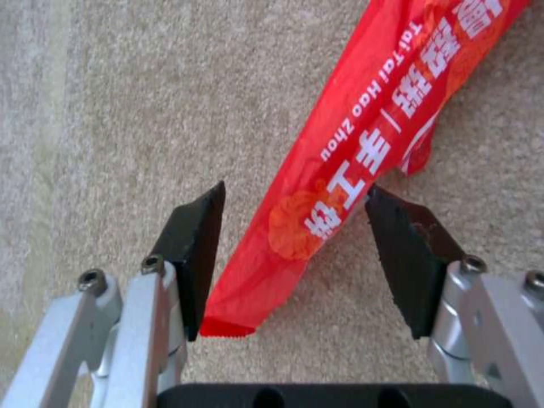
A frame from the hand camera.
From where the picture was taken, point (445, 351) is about 0.08 metres away.
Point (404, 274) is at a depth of 0.10 metres.
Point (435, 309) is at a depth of 0.09 metres.
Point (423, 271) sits 0.09 metres from the camera.
